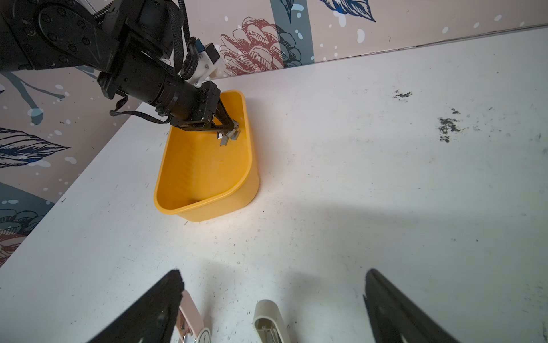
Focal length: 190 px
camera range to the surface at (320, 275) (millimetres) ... 230
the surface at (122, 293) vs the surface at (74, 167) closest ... surface at (122, 293)
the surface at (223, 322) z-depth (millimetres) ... 233
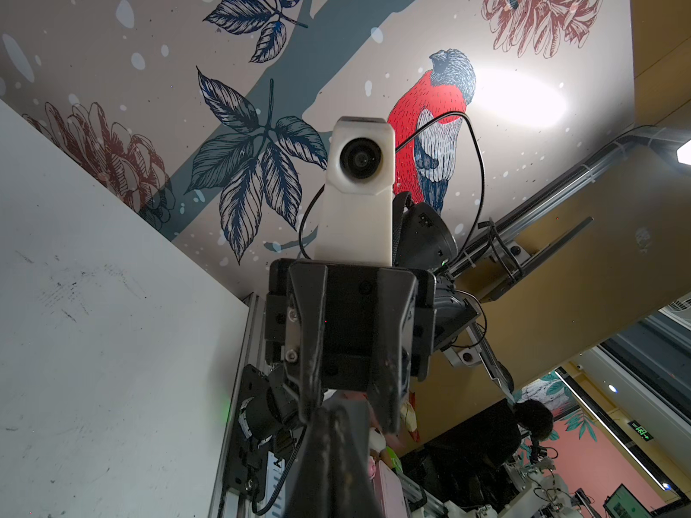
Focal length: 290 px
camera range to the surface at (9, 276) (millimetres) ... 314
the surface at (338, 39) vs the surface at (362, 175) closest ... surface at (362, 175)
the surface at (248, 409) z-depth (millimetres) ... 465
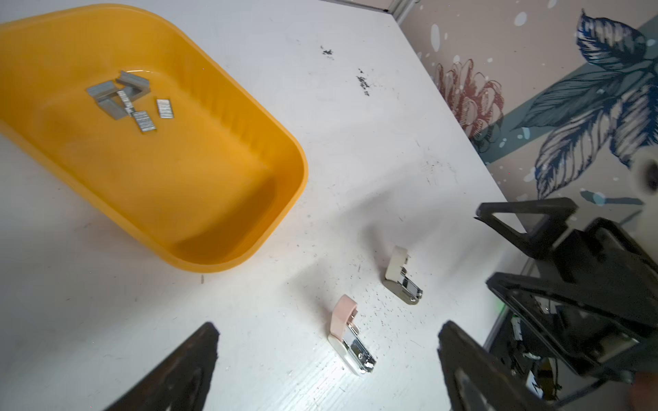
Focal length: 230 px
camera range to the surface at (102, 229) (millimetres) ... 207
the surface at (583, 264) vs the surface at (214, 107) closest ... surface at (583, 264)
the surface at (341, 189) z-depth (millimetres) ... 352
